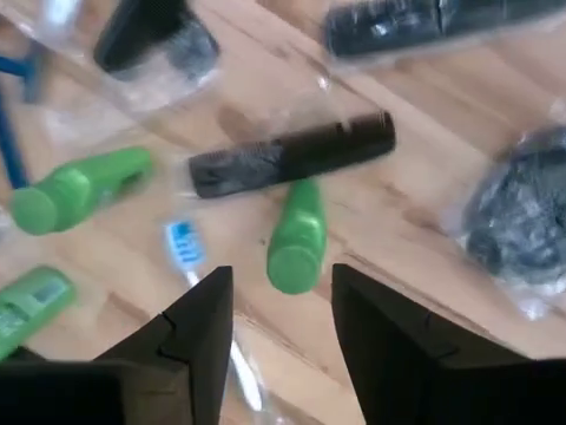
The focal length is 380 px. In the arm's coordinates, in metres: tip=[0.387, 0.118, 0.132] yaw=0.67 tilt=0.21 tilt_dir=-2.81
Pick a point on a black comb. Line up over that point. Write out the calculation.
Black comb: pixel (321, 149)
Where the gripper would land: (303, 209)
Offset right in the image ~ 0.006 m
Offset up in the image ~ 0.019 m
Image right, in the arm's axes = (cos(yaw), sin(yaw)) = (cos(0.67), sin(0.67)) = (0.784, 0.621)
Image up, in the arm's axes = (-sin(yaw), cos(yaw)) = (-0.621, 0.784)
Move = offset right * image right + offset up * image up = 0.006 * (0.784, 0.621) + 0.019 * (-0.621, 0.784) = (-0.007, 0.019) m
Target = tip + move = (0.387, 0.118) + (-0.007, 0.019) = (0.380, 0.137) m
Distance to move = sqrt((-0.007)**2 + 0.019**2) = 0.02025 m
Lined up before moving (within 0.02 m)? 0.02025 >= 0.02, so no
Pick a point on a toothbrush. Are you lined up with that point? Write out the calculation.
Toothbrush: pixel (182, 241)
Where the gripper would land: (303, 209)
Offset right in the image ~ -0.082 m
Offset up in the image ~ -0.044 m
Image right, in the arm's axes = (cos(yaw), sin(yaw)) = (cos(0.67), sin(0.67)) = (0.784, 0.621)
Image up, in the arm's axes = (-sin(yaw), cos(yaw)) = (-0.621, 0.784)
Move = offset right * image right + offset up * image up = -0.082 * (0.784, 0.621) + (-0.044) * (-0.621, 0.784) = (-0.037, -0.085) m
Target = tip + move = (0.387, 0.118) + (-0.037, -0.085) = (0.350, 0.033) m
Distance to move = sqrt((-0.037)**2 + (-0.085)**2) = 0.093 m
Lined up (within 0.02 m)? 0.093 >= 0.02, so no
